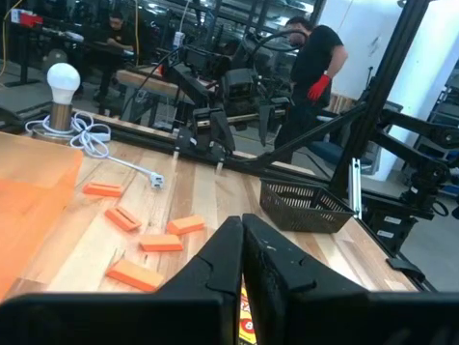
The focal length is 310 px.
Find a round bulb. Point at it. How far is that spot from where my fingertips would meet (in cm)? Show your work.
Where the fingertips would meet: at (244, 229), depth ≈ 11.0 cm
Round bulb: at (64, 77), depth ≈ 59.3 cm
Ahead = object depth - fingertip depth = 59.3 - 11.0 = 48.3 cm
Right of the fingertips ≈ -29.9 cm
Down from the fingertips ≈ -20.3 cm
Total distance = √(ahead² + right² + down²) = √(48.3² + (-29.9)² + (-20.3)²) = 60.3 cm
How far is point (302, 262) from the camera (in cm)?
7.0
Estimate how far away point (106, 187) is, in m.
0.490
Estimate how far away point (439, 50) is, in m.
3.451
